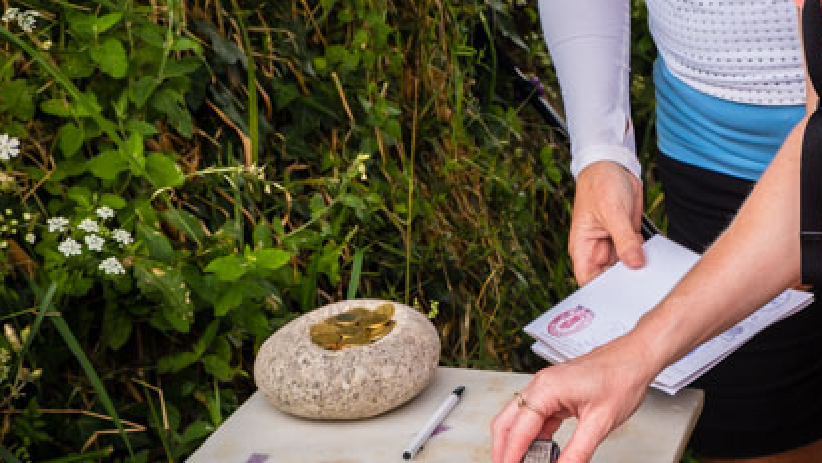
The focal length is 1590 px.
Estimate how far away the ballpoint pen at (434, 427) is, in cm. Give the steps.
Edges: (464, 385), (405, 461)
True size parallel to the image plane: about 12.6 cm
Size in the image = sqrt((464 - 405)^2 + (461 - 385)^2) = 96 px
Distance from the camera = focal length * true size / size in the image = 1590 * 12.6 / 96 = 208.7 cm
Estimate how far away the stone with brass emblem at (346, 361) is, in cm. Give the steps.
Edges: (255, 361), (439, 361)
True size parallel to the image plane: about 24.6 cm
Size in the image = 439 - 255 = 184 px
Distance from the camera = focal length * true size / size in the image = 1590 * 24.6 / 184 = 212.6 cm
